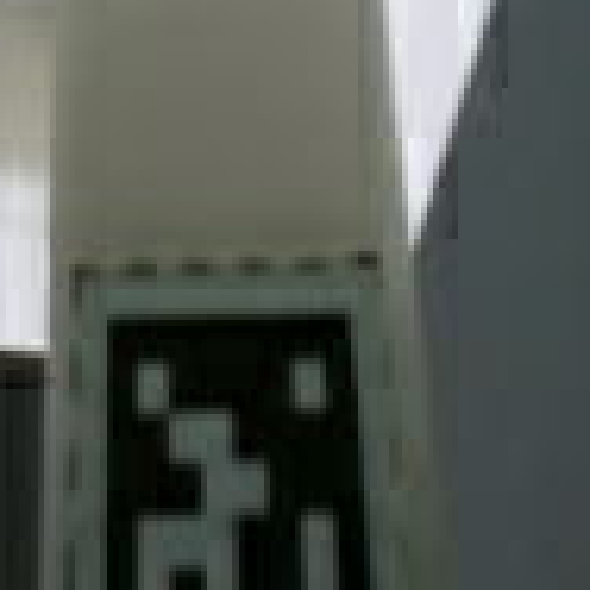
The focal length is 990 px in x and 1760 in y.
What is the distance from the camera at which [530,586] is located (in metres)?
0.317

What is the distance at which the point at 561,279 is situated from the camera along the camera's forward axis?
9.92 inches

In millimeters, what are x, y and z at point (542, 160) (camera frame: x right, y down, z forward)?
(55, -17, 231)

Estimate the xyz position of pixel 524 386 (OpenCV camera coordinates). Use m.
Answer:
(0.059, 0.013, 0.269)

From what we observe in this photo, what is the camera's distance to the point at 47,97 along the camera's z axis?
16.9 cm

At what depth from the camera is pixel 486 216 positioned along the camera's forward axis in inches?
9.32

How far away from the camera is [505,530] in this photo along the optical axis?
300mm

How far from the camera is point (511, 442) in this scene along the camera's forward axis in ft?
0.918

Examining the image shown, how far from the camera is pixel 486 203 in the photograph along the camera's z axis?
23.5 centimetres

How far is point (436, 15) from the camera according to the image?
0.167 metres

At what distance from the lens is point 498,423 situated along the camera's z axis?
0.275 meters
